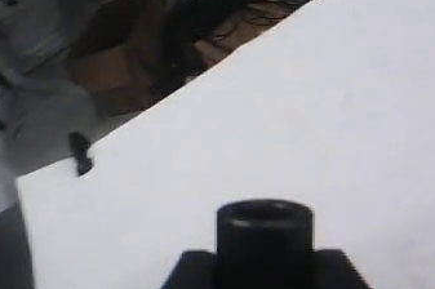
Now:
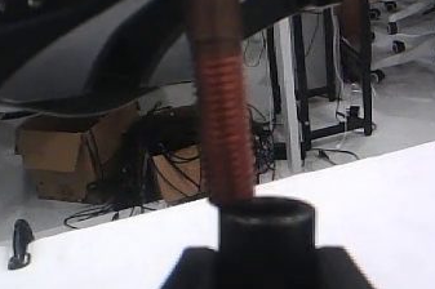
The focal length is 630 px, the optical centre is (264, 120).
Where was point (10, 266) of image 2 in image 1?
[79, 172]
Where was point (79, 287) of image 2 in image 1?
[140, 171]
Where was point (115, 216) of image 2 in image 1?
hidden
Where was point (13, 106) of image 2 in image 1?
moved
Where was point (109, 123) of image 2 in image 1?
[141, 27]
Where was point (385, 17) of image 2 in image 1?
out of view
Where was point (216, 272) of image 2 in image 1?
on the gripper
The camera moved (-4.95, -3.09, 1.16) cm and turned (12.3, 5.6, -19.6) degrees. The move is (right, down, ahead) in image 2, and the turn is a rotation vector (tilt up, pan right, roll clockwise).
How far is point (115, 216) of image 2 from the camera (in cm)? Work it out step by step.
Match in image 1: hidden, so can't triangulate
Depth by eye ≈ 198.1 cm
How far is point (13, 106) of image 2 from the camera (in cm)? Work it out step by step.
Match in image 1: it moved, so can't triangulate
Depth by eye ≈ 14.8 cm
